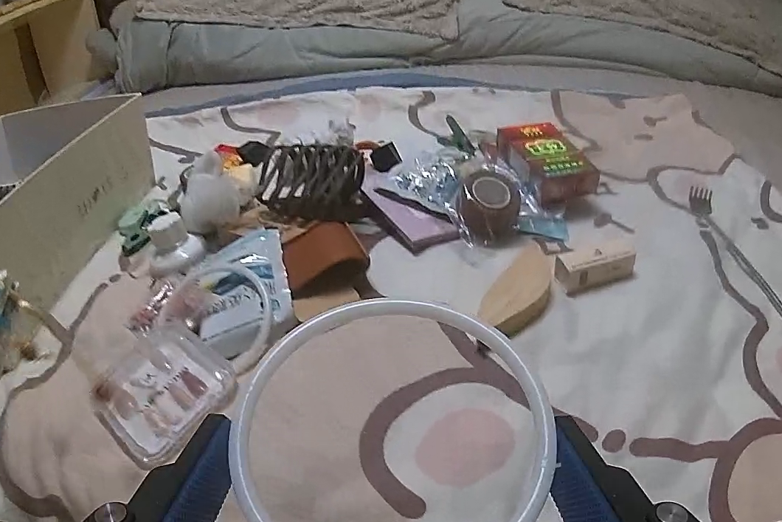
Operator: Which way should the gripper drift, right or left, to steer clear of the small cardboard box near (x=77, y=160)?
a. right
b. left
Robot: a
Operator: Suppose a sheet of paper hides the photo's right half. Would most of the small cardboard box near (x=77, y=160) be hidden?
a. no
b. yes
Robot: a
